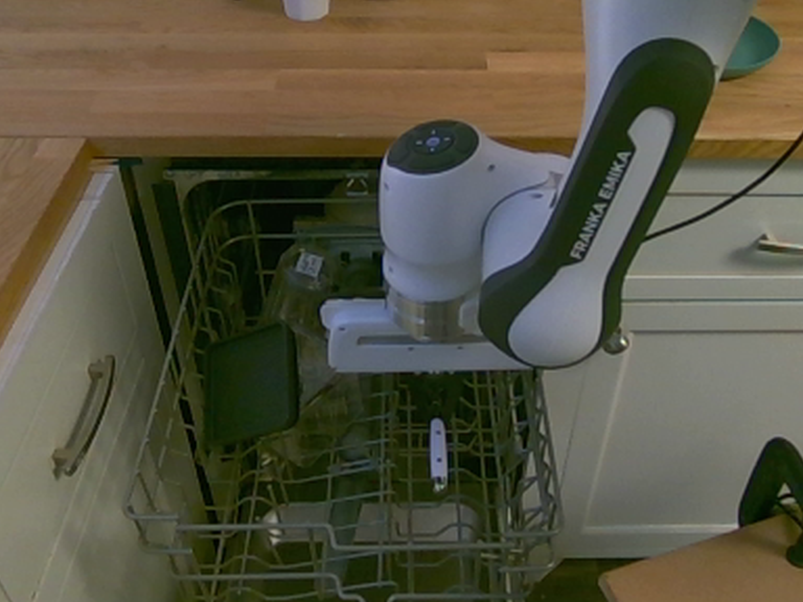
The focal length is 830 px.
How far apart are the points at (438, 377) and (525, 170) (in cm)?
25.0
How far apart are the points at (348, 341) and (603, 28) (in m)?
0.369
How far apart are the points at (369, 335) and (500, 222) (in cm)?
18.9
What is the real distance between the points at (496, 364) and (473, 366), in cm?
2.1
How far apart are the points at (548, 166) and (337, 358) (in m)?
0.269
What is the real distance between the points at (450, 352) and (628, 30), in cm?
35.8
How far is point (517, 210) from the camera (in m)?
0.619
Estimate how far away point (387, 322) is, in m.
0.731
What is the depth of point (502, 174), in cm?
62.6
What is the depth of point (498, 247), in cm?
61.0
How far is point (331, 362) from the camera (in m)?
0.769
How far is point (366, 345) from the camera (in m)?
0.752
